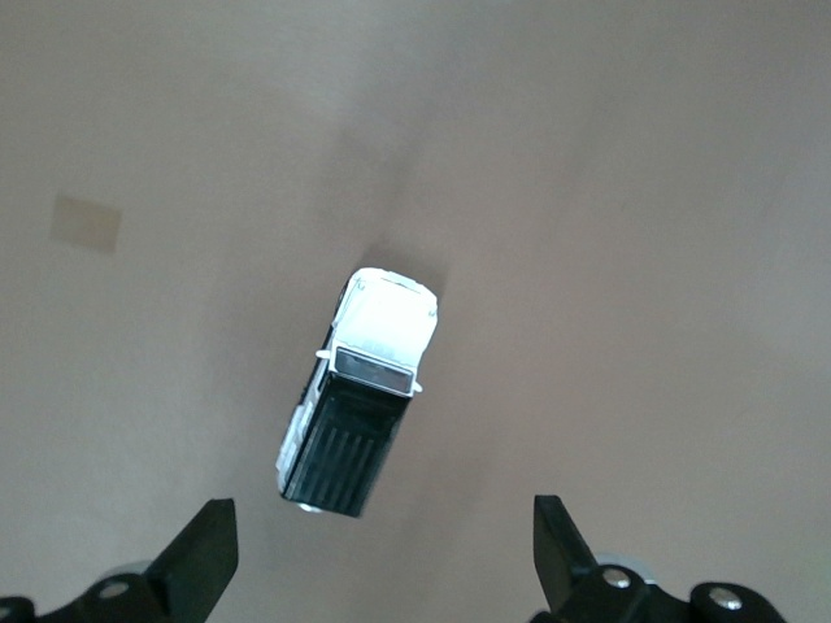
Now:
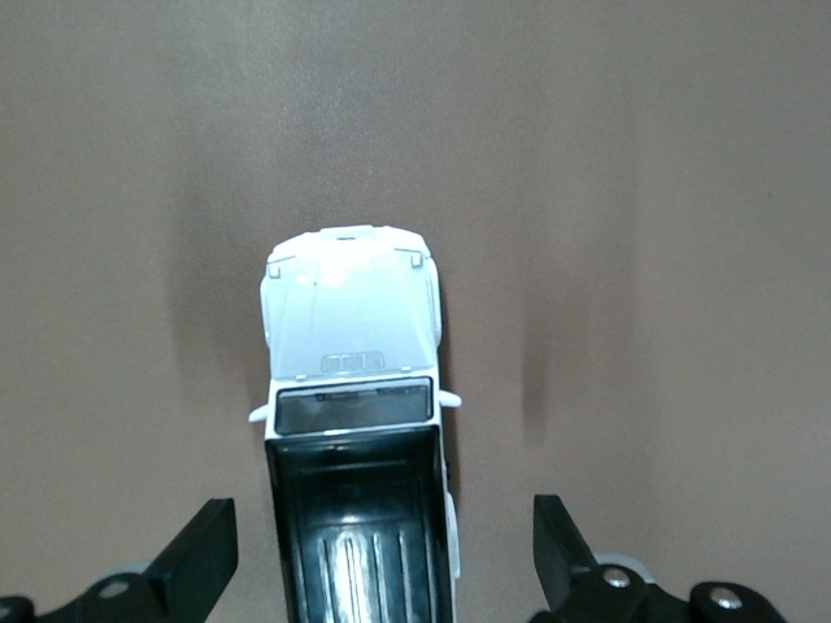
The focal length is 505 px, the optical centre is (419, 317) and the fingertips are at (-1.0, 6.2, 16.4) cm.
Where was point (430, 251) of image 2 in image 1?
[437, 311]
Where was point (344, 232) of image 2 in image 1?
[400, 283]
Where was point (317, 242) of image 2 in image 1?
[387, 283]
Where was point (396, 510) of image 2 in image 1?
[375, 428]
